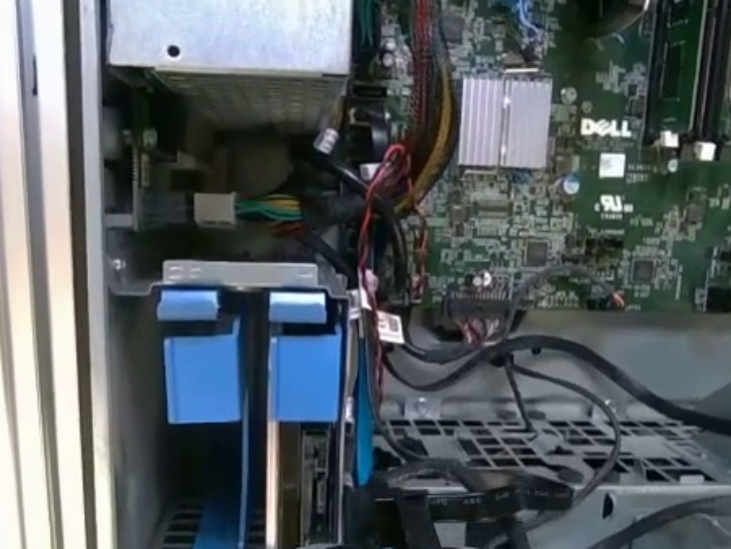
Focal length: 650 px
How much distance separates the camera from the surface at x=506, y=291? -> roughly 13.2 inches
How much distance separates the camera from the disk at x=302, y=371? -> roughly 7.4 inches
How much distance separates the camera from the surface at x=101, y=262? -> roughly 6.7 inches
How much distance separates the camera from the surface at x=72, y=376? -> roughly 13.1 inches
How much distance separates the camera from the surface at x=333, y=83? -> roughly 7.2 inches
